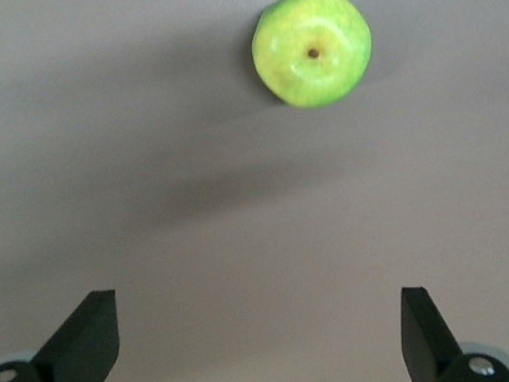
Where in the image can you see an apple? (x=312, y=48)
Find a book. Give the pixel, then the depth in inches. Not in frame.
